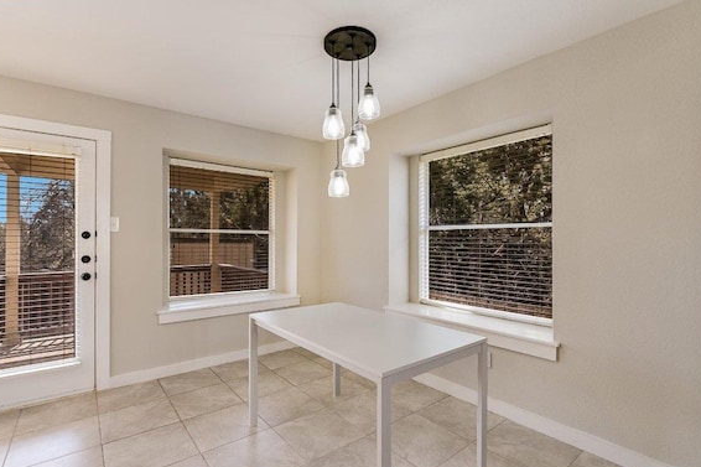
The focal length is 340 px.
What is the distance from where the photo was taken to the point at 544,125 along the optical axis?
2.46 meters

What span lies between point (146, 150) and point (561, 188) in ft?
10.7

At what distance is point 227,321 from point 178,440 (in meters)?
1.45

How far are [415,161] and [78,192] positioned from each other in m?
2.91

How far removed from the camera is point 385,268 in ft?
10.7

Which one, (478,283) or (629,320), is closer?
(629,320)

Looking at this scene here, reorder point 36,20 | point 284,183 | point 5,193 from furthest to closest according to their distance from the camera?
point 284,183 > point 5,193 > point 36,20

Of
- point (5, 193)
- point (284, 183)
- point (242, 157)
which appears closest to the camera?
point (5, 193)

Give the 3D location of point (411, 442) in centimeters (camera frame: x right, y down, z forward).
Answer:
(38, 130, 208)

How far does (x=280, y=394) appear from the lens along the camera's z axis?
269 centimetres

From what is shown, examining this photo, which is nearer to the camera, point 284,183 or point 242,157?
point 242,157

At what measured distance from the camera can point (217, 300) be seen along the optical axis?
11.8ft

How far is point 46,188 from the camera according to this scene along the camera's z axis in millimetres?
2540

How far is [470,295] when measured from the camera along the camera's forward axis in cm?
292

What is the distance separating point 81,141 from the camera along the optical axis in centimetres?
267

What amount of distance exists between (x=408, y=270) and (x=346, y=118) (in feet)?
5.20

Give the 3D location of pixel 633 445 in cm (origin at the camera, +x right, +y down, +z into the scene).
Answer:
(152, 115, 185)

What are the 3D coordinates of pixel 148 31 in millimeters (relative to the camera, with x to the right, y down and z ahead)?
(-1145, -1134, 1924)

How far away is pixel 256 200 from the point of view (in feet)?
13.0

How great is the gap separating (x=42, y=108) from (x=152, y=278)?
1526 mm

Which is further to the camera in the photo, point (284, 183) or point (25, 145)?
point (284, 183)

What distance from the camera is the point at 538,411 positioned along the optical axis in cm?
223

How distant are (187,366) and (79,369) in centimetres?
83
